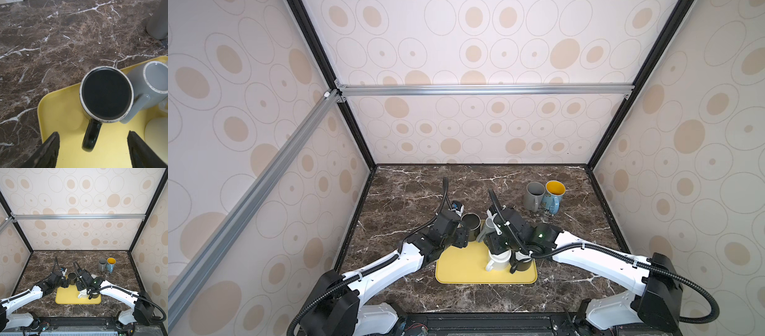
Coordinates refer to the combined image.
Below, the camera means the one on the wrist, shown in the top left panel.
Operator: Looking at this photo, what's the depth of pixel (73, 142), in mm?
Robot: 196 millimeters
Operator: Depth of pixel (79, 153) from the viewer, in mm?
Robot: 189 millimeters
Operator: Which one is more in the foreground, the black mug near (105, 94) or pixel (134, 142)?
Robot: pixel (134, 142)
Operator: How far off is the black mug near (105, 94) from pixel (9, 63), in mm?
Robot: 271 millimeters
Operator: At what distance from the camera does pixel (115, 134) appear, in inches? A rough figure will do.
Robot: 8 inches
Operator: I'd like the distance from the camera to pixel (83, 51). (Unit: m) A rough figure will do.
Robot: 0.28 meters
